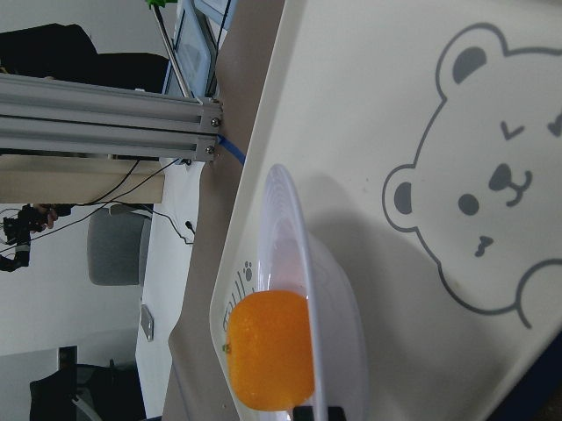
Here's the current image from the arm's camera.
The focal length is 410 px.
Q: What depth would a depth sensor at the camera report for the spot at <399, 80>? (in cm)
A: 21.9
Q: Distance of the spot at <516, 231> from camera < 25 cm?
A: Yes.
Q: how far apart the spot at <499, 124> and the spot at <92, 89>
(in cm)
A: 34.8
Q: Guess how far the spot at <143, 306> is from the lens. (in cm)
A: 137.4
